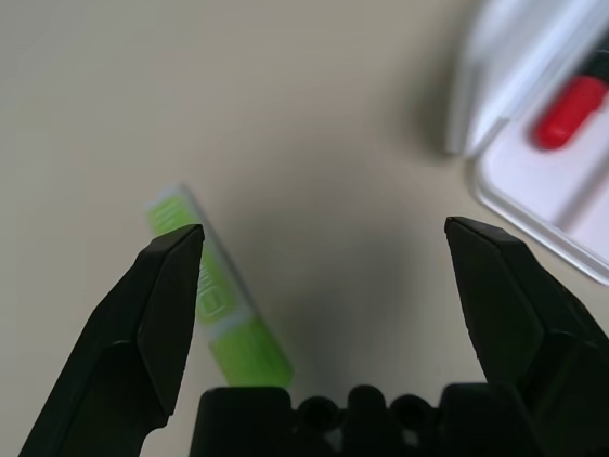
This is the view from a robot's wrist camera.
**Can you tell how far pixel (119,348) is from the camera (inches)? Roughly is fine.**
3 in

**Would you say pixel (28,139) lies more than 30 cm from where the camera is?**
no

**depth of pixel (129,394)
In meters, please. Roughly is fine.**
0.08 m

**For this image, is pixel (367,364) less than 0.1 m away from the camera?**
no

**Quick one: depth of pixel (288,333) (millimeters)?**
200 mm

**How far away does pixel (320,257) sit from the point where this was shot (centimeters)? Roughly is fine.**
20 cm

